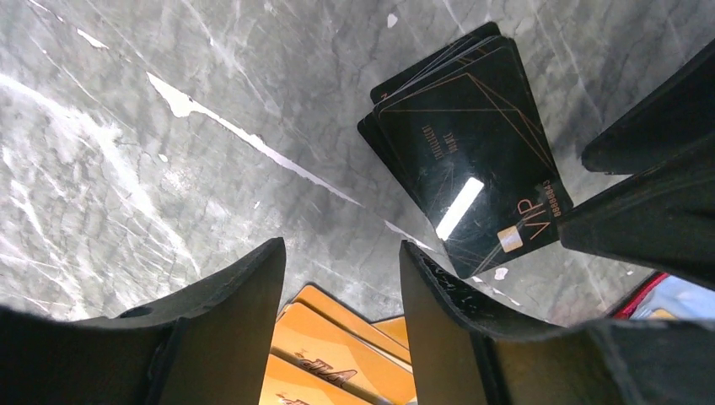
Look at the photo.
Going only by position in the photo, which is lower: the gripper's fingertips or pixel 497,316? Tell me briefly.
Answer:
In the photo, pixel 497,316 appears lower than the gripper's fingertips.
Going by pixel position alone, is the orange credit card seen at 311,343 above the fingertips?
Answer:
No.
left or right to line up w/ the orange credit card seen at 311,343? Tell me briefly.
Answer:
Easy: left.
